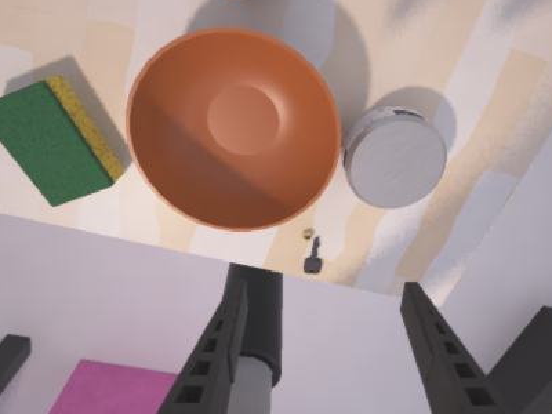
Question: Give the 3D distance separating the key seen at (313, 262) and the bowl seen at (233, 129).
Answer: 162 millimetres

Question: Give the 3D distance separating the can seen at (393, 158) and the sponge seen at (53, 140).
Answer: 267 millimetres

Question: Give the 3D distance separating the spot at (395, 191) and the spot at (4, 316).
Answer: 1572 millimetres

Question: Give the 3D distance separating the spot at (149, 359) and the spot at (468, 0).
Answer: 1583 millimetres

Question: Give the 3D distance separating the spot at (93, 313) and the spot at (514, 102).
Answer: 1460 millimetres

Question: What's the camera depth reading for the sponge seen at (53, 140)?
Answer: 295 millimetres

